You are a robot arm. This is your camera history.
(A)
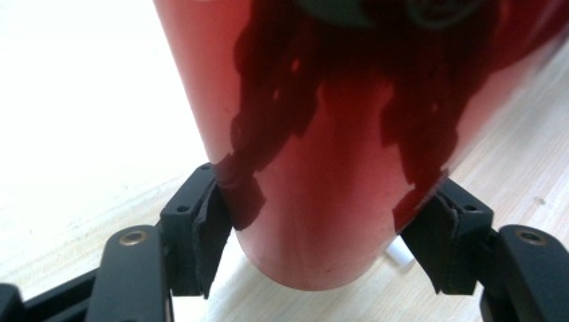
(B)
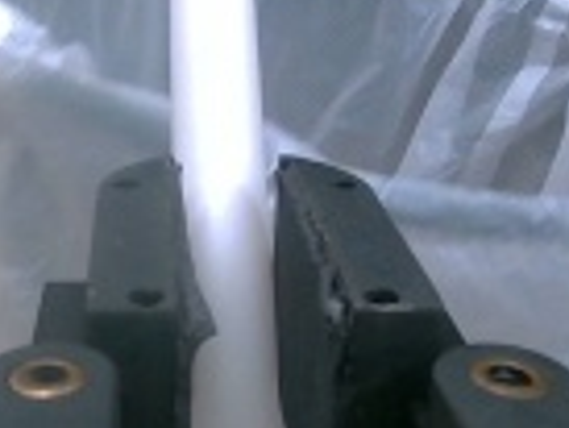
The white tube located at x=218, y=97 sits 12.2 cm from the camera.
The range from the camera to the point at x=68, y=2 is 31.1 cm.
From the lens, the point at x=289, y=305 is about 9.7 cm away.
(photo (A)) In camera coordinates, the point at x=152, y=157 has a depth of 17.6 cm.
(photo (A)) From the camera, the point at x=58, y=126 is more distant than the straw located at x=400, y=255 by 4.0 cm.
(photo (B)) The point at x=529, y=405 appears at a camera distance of 7.2 cm.
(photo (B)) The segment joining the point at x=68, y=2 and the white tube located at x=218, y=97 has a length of 21.0 cm.
